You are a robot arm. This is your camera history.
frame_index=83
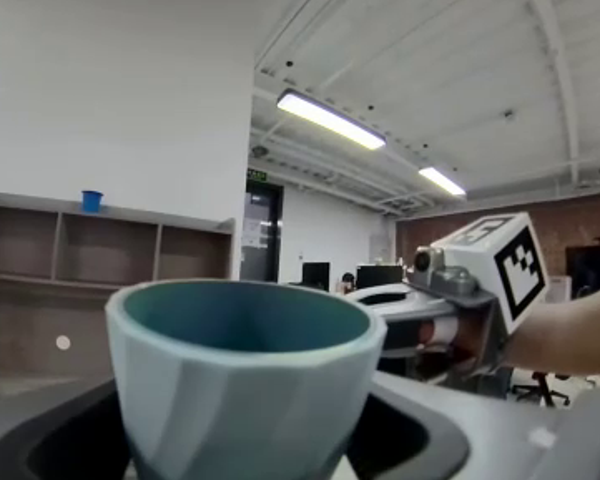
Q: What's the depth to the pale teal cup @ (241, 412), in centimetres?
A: 5
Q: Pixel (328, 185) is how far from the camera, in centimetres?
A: 445
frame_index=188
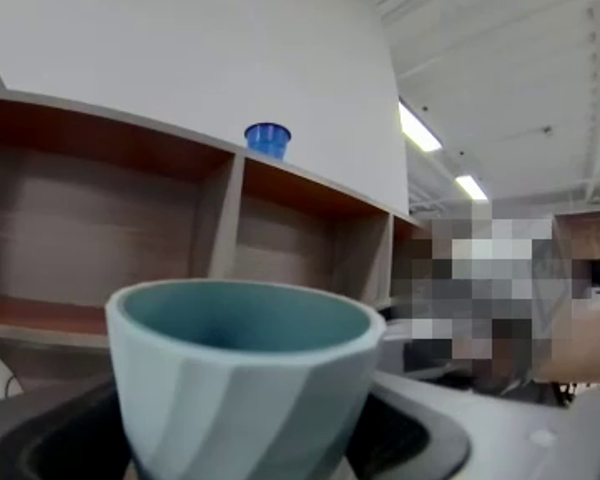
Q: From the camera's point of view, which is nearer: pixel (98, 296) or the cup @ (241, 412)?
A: cup @ (241, 412)
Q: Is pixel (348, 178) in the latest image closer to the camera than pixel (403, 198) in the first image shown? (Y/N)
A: Y
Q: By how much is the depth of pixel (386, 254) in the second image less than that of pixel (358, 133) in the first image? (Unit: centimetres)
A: 184
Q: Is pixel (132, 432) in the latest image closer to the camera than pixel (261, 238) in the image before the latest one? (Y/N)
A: Y
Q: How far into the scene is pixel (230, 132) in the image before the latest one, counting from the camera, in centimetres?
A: 102
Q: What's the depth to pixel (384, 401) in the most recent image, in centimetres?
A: 8
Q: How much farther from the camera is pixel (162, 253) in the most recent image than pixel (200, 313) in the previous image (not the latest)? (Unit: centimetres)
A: 21
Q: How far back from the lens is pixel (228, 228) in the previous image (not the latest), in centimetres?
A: 86
